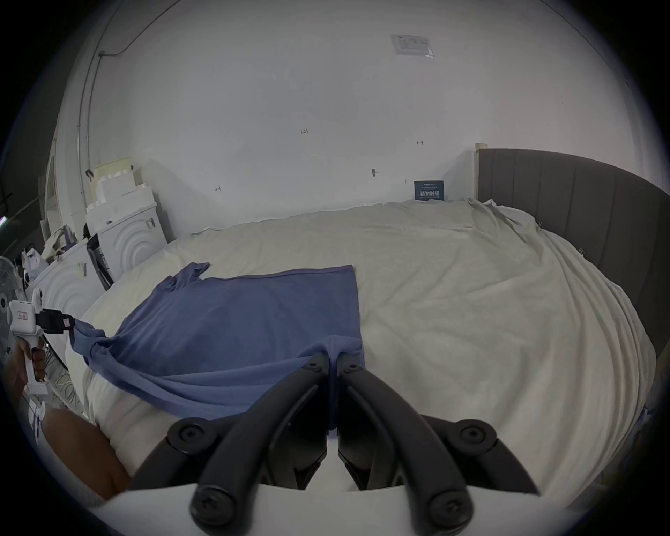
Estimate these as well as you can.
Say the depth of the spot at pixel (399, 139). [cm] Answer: about 86.1 centimeters
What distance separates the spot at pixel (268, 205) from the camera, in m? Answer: about 1.109 meters
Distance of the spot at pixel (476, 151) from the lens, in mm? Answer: about 771 millimeters
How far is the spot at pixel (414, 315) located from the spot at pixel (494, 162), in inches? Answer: about 34.7 inches
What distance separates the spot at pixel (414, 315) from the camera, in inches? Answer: about 11.3 inches
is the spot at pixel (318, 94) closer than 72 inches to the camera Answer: yep
